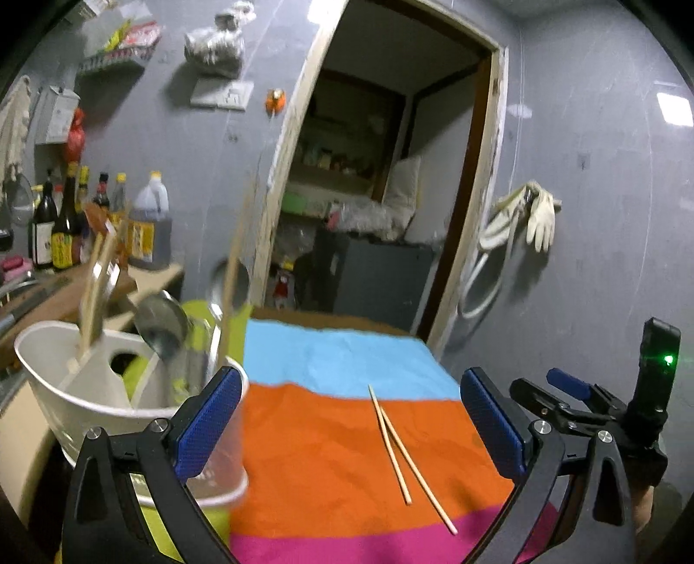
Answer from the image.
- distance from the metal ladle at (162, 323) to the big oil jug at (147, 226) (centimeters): 56
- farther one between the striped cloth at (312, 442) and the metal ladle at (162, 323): striped cloth
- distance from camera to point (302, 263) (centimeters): 176
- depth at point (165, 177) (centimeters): 56
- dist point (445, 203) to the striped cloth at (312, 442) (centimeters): 135
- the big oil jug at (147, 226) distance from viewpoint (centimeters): 51
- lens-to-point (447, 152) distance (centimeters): 130
